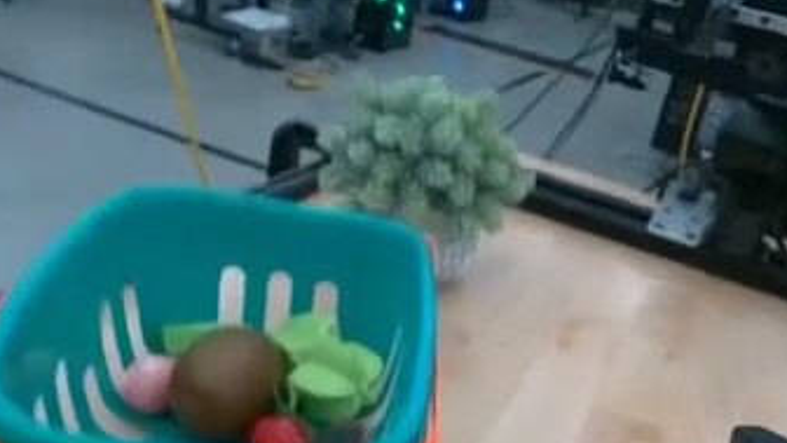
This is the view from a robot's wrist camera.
Considering the location of the kiwi seen at [233, 366], what displacement along the camera's left/right, up/down and forward/back would the teal tupperware basket seen at [186, 254] need to reach it? (in millimeters) A rough figure will do. Count right and up and forward as positive. 45, -60, -55
width of the kiwi less than 100 millimeters? Yes or no? Yes.
